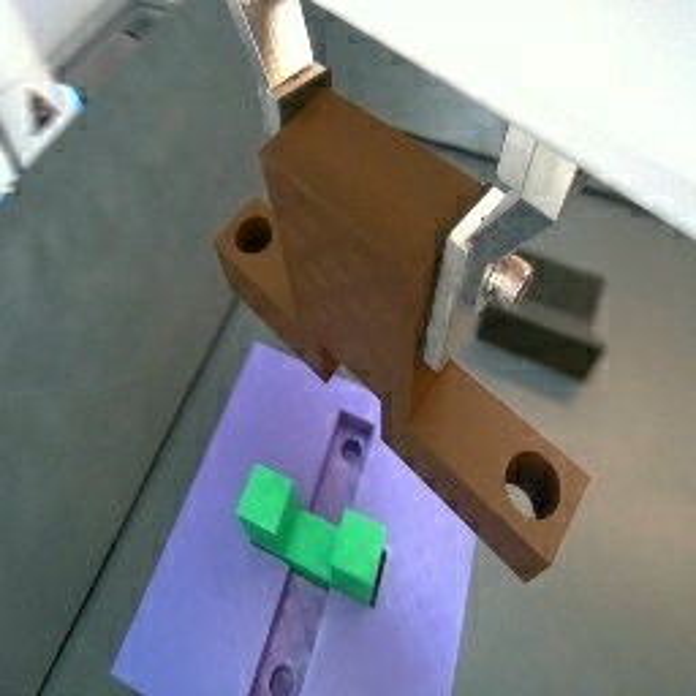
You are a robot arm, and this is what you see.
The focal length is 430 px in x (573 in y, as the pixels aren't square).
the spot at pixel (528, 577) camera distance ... 17.7 centimeters
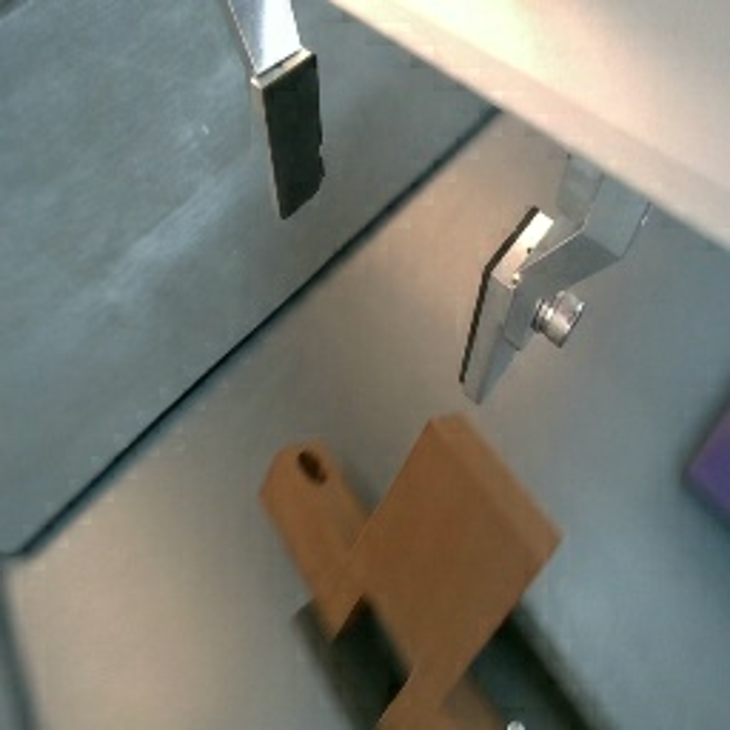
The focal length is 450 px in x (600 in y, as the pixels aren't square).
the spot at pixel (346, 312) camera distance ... 32.9 centimeters
